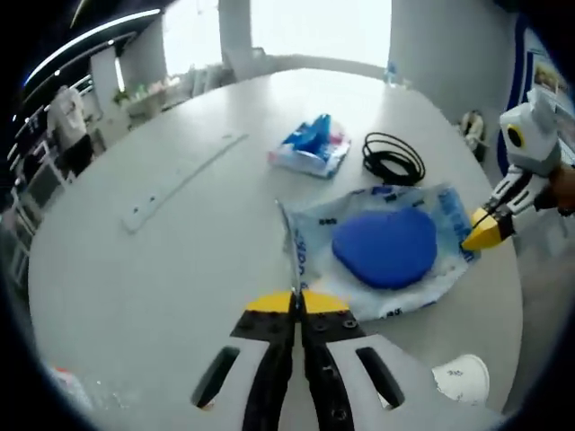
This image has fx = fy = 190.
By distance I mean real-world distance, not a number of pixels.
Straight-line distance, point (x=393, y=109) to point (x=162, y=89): 3120 millimetres.
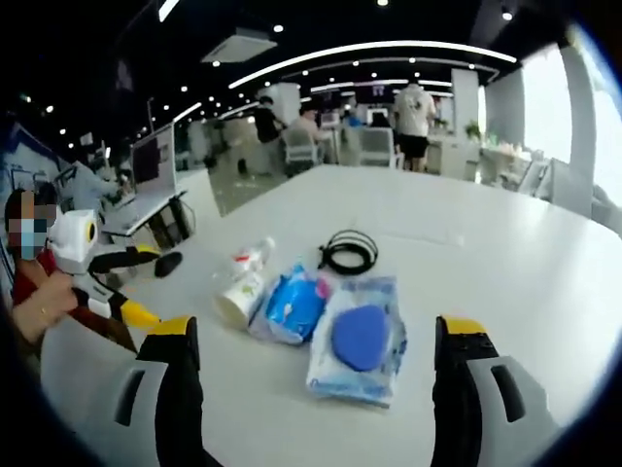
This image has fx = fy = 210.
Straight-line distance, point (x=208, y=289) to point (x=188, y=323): 344 millimetres.
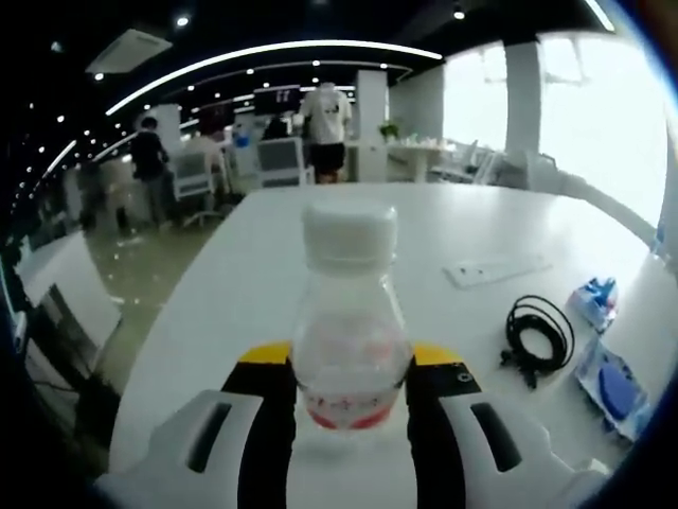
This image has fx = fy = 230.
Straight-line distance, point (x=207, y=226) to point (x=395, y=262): 2877 millimetres.
